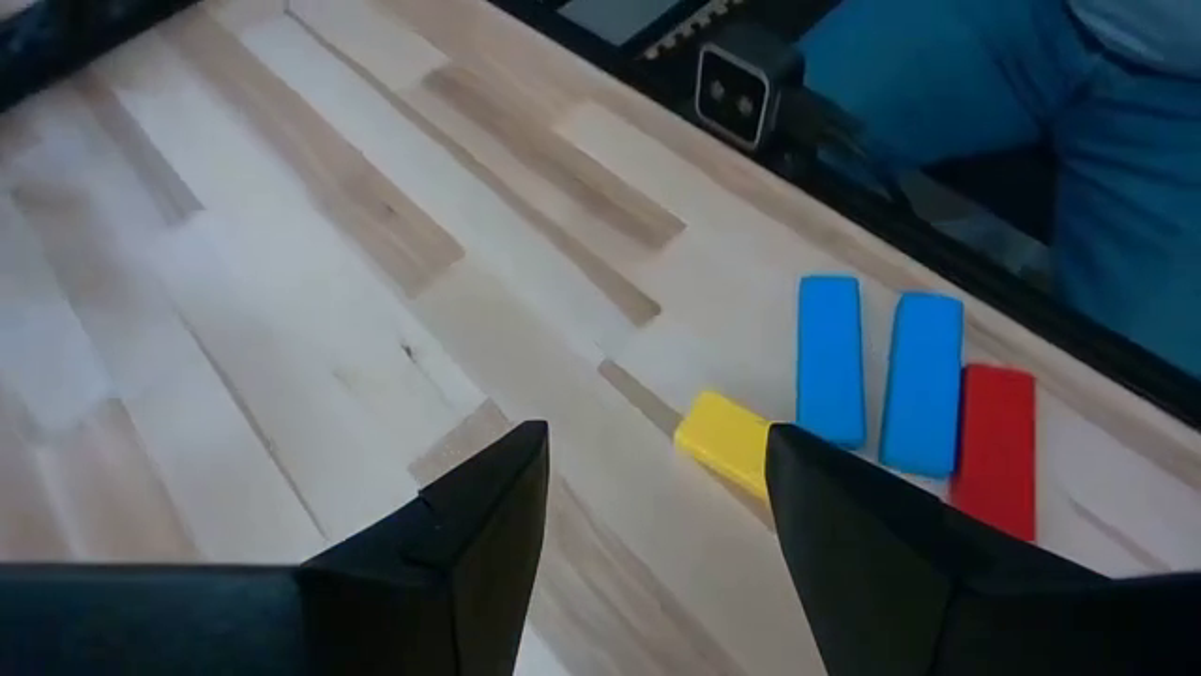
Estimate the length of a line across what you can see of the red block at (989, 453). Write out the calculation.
True size ≈ 2.6 cm
Edges: (959, 453), (1034, 453)
Size in pixels = 1034 - 959 = 75 px
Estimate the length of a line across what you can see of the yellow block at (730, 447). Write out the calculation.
True size ≈ 2.7 cm
Edges: (717, 470), (752, 412)
Size in pixels = √((752 - 717)² + (470 - 412)²) = 68 px
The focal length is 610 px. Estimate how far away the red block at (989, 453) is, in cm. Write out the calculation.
Distance from the camera = focal length × true size / size in pixels = 610 × 2.6 / 75 = 21.1 cm
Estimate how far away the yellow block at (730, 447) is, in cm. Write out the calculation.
Distance from the camera = focal length × true size / size in pixels = 610 × 2.7 / 68 = 24.2 cm
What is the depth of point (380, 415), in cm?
27.9
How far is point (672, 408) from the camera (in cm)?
26.3
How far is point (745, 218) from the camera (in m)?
0.306
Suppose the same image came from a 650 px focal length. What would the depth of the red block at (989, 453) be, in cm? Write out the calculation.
Distance from the camera = focal length × true size / size in pixels = 650 × 2.6 / 75 = 22.5 cm
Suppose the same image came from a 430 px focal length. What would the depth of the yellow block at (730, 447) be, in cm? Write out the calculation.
Distance from the camera = focal length × true size / size in pixels = 430 × 2.7 / 68 = 17.1 cm
